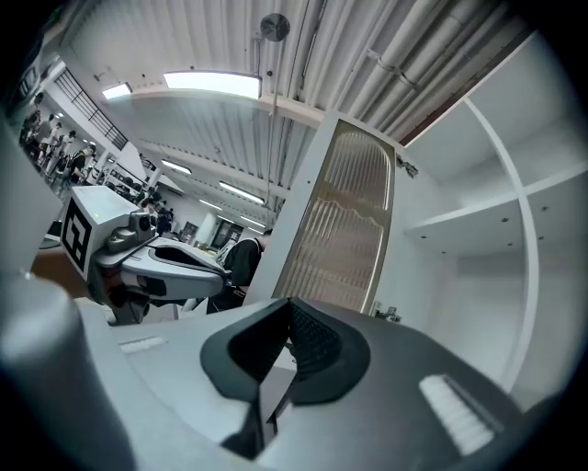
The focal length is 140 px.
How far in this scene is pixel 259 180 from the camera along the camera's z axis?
298.4 centimetres

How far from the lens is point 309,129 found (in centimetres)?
144.0

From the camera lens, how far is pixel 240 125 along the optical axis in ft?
5.45

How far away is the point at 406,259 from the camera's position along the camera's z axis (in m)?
0.26

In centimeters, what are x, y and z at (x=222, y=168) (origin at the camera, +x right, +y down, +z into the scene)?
(-161.4, -147.5, 287.7)

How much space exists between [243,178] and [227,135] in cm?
108.7

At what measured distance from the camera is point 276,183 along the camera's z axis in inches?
115.77

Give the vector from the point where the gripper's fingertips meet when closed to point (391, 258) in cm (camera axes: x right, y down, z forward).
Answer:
(24.7, 1.1, 18.6)

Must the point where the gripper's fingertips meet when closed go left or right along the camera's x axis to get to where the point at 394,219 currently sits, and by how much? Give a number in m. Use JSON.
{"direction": "right", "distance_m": 0.281}

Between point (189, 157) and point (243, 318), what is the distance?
415.5 centimetres

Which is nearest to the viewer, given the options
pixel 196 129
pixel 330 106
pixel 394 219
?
pixel 394 219

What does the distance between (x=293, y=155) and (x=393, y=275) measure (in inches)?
83.62

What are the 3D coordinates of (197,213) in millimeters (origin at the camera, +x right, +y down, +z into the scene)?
(-3165, -615, 4087)

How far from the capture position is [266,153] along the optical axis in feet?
6.89

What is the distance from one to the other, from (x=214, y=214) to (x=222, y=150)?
2.45m

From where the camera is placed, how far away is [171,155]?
2714mm

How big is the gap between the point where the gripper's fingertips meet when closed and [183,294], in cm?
9.1

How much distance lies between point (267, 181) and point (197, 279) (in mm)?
3069

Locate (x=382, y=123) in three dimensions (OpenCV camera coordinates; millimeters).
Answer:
(654, -788, 752)

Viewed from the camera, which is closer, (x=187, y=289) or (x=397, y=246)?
(x=187, y=289)

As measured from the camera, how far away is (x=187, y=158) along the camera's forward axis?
2758 millimetres

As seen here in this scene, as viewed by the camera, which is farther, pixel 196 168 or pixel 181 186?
pixel 181 186

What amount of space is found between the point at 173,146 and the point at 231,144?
83.83 inches

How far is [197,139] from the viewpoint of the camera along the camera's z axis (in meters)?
2.17

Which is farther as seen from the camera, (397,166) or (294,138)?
(294,138)

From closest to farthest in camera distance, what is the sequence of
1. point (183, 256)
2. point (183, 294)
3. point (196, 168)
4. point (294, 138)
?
1. point (183, 294)
2. point (183, 256)
3. point (294, 138)
4. point (196, 168)
